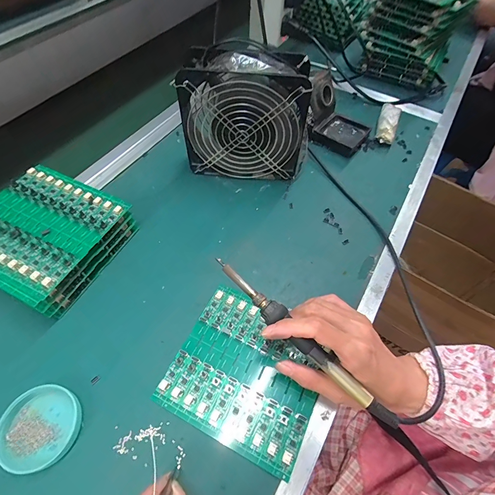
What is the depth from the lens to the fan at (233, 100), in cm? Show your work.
Opposite edges: (241, 39), (241, 179)
Actual size across the view ≈ 17.8 cm
Apparent size = 179 − 39 = 140 px
Focal length ≈ 310 px
Distance = focal length × actual size / apparent size = 310 × 17.8 / 140 = 39.4 cm
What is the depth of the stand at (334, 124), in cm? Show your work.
Opposite edges: (310, 76), (360, 147)
Actual size across the view ≈ 13.1 cm
Apparent size = √((360 − 310)² + (147 − 76)²) = 87 px
Distance = focal length × actual size / apparent size = 310 × 13.1 / 87 = 46.7 cm
